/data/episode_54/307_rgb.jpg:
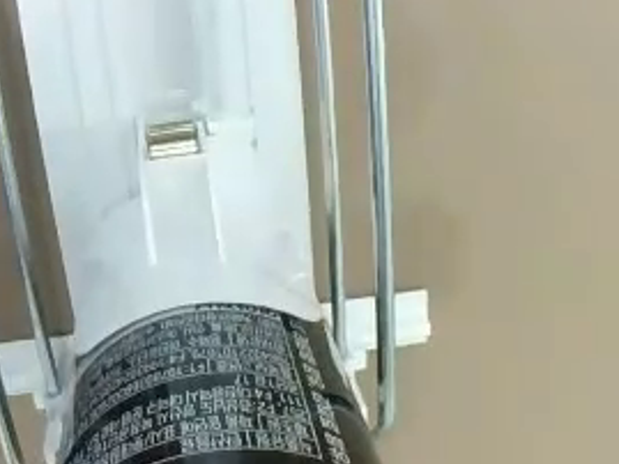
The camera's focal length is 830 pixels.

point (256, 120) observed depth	20.4 cm
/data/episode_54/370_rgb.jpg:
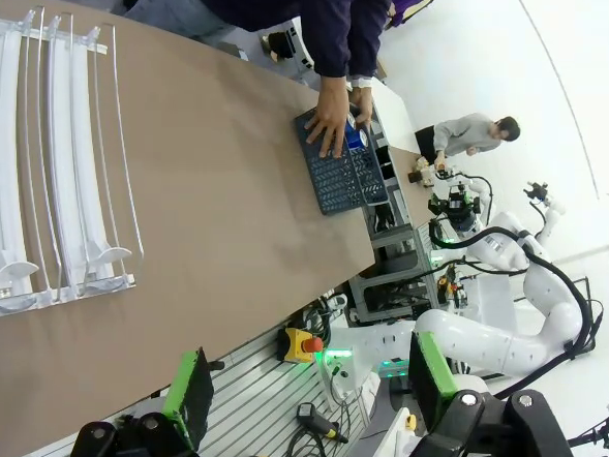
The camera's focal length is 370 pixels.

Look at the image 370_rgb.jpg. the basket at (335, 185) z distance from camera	94.5 cm
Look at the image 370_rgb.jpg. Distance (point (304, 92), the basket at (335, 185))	35.2 cm
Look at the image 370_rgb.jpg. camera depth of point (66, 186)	39.8 cm
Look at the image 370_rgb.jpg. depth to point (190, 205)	58.8 cm
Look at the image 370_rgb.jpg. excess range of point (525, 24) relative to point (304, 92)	209.6 cm
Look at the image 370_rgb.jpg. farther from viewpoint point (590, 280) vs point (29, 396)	point (590, 280)
